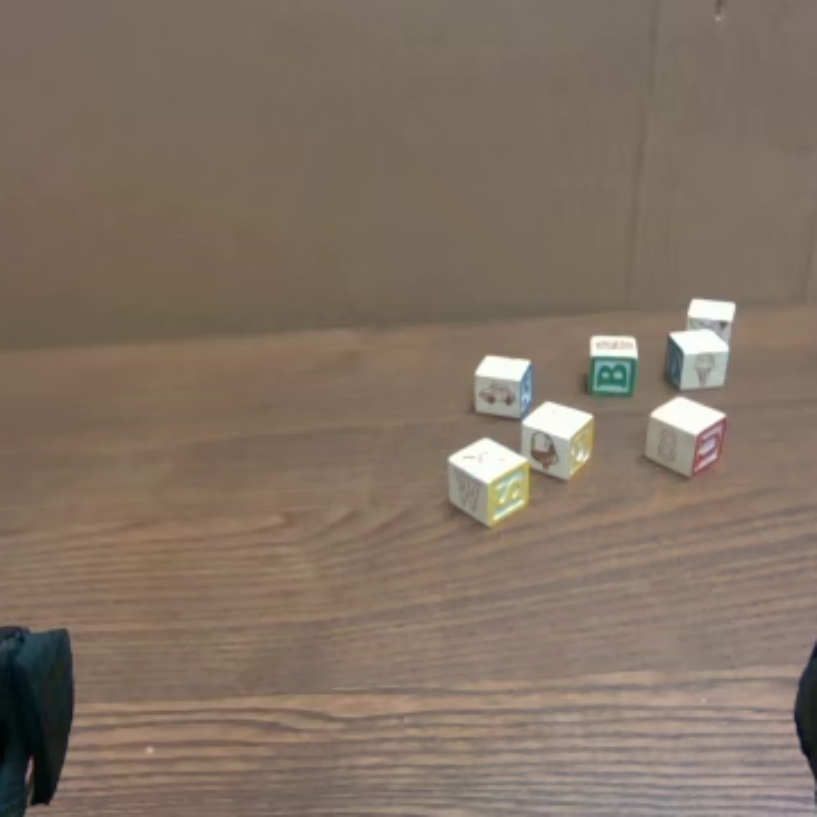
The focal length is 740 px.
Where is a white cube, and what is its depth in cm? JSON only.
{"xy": [688, 427], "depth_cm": 40.2}
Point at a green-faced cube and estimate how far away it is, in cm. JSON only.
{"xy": [613, 348], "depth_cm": 49.2}
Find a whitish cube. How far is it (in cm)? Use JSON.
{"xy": [486, 466], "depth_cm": 38.3}
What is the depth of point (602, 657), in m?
0.307
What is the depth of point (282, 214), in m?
0.606
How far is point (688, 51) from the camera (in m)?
0.531
